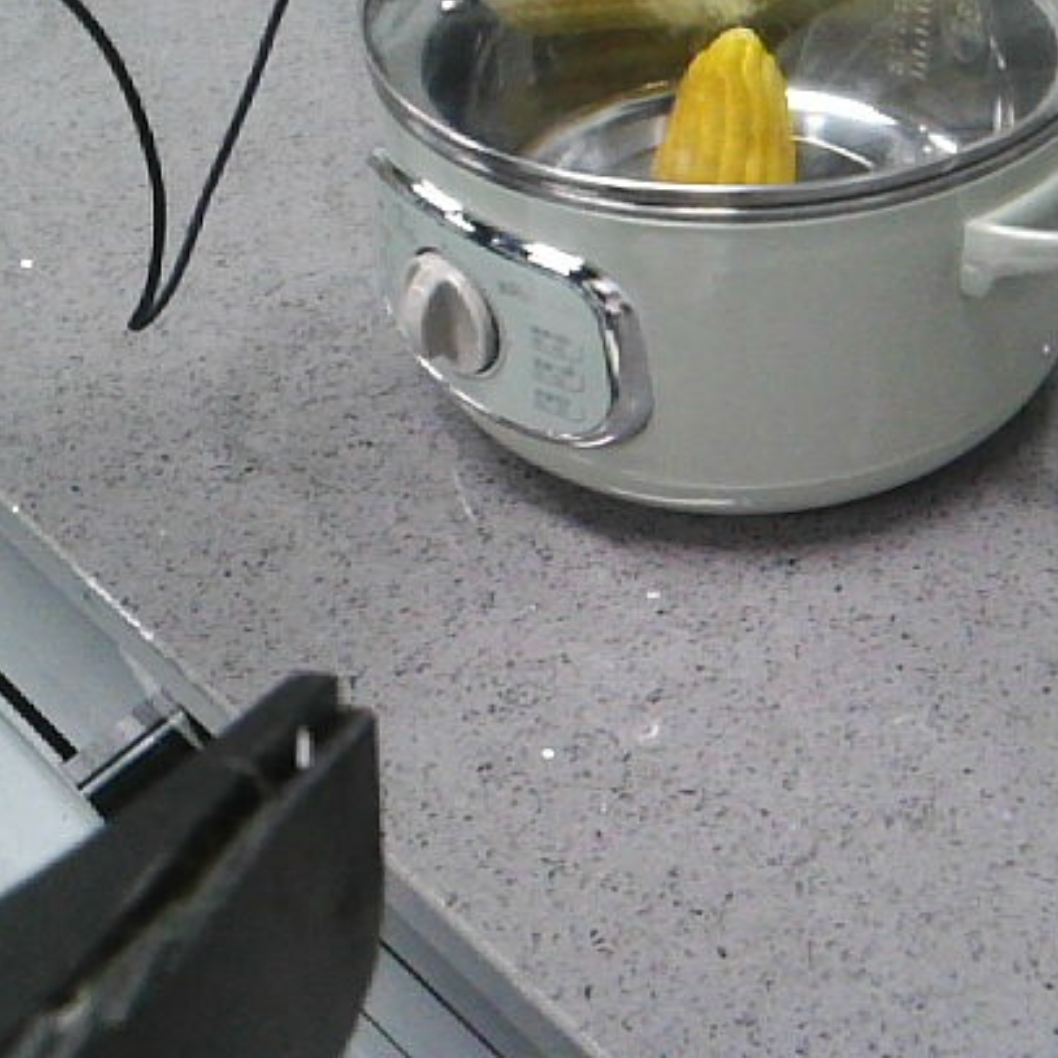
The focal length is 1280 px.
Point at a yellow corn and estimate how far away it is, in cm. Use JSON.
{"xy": [731, 120], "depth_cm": 43.6}
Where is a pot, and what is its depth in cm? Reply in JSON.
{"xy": [679, 344], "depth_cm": 35.4}
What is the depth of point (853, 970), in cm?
32.3
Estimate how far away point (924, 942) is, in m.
0.327
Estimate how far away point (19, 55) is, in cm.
67.9
